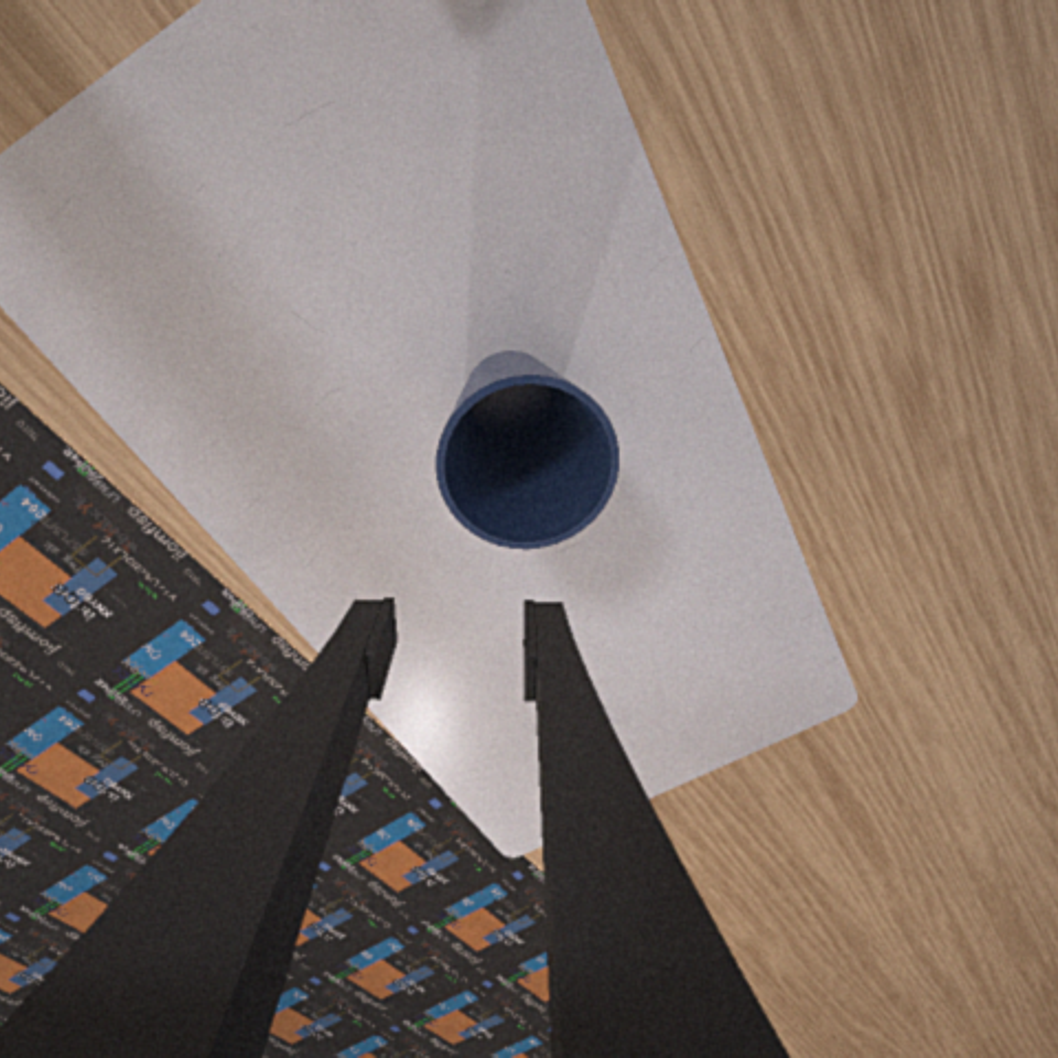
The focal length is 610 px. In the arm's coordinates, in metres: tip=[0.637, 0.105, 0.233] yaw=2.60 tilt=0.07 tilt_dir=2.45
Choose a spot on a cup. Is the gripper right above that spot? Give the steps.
Cup: pixel (525, 455)
Spot straight below the gripper: (463, 411)
Error right in the picture ≈ 0.029 m
Error up in the picture ≈ -0.025 m
Picture right, in the arm's axes = (cos(yaw), sin(yaw)) = (cos(2.60), sin(2.60)) = (-0.857, 0.516)
Picture up, in the arm's axes = (-sin(yaw), cos(yaw)) = (-0.516, -0.857)
Move = error right × picture right + error up × picture up = 0.029 × (-0.857, 0.516) + (-0.025) × (-0.516, -0.857) = (-0.012, 0.036) m
Target = tip + move = (0.637, 0.105) + (-0.012, 0.036) = (0.625, 0.141) m
Length of the move = √((-0.012)² + 0.036²) = 0.038 m
Lined up (within 0.02 m)? 0.038 ≥ 0.02, so no
